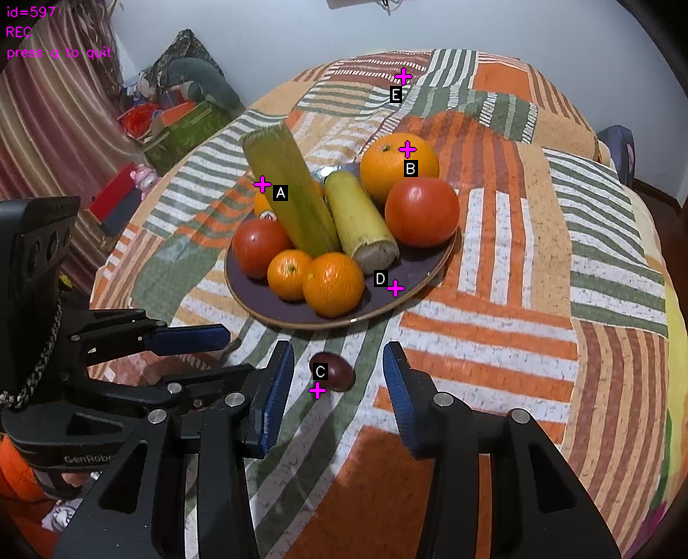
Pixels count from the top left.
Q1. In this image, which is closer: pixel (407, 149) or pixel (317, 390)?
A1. pixel (317, 390)

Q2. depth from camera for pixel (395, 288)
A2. 6.3in

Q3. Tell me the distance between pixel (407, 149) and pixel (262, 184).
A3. 4.3in

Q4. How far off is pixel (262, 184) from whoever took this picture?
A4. 6.5in

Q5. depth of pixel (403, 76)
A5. 15.3in

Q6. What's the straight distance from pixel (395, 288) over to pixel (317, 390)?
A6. 3.0in

